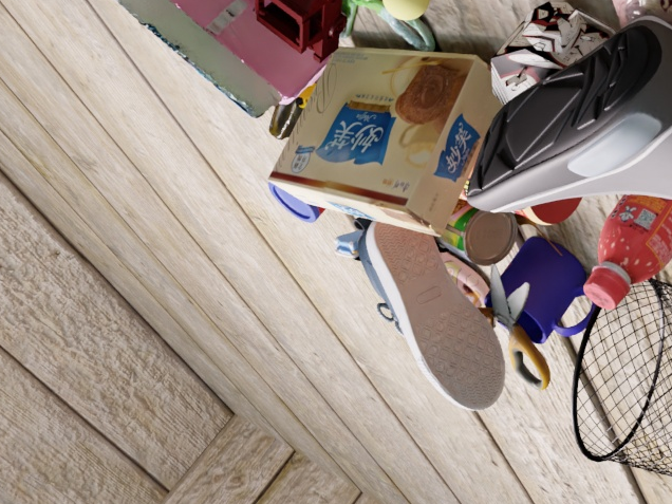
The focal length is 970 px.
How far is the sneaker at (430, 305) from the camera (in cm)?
101.3
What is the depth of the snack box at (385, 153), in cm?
88.9
